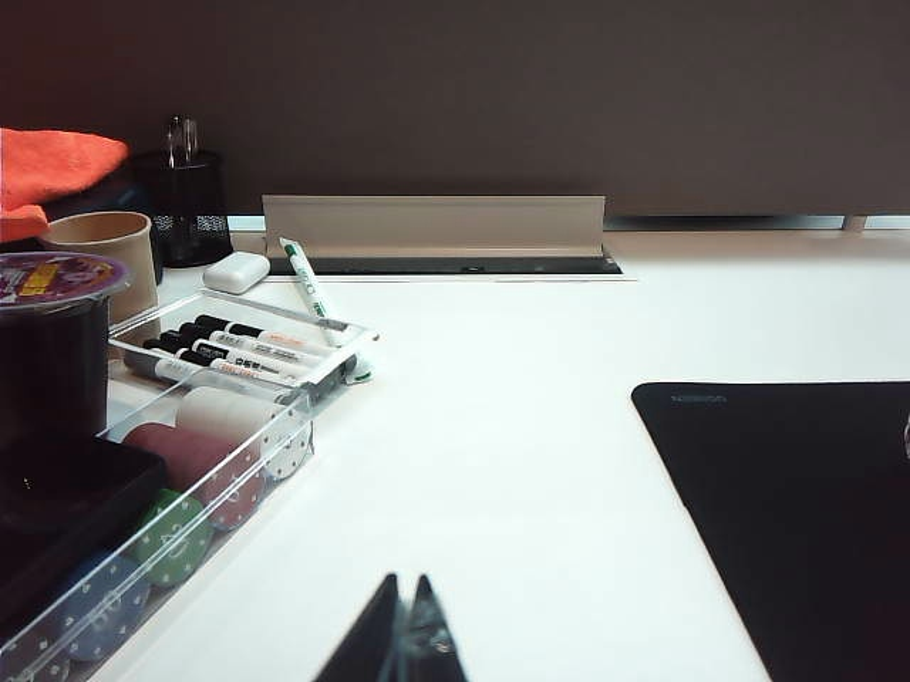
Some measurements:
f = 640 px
if the hand moves 17 cm straight ahead, does it still fall short of the cup seen at (128, 240) yes
Is the cup seen at (128, 240) to the gripper's left or to its right? left
